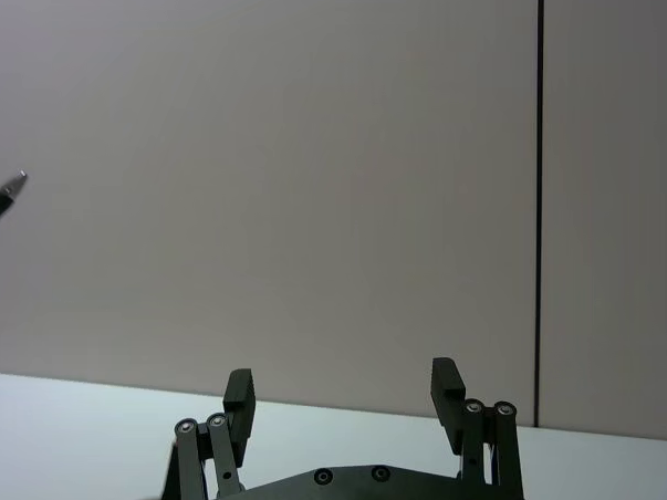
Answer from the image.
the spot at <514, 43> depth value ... 13 inches
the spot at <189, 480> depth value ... 5 inches
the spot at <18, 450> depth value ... 18 inches
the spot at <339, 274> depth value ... 17 inches
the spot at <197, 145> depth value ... 17 inches
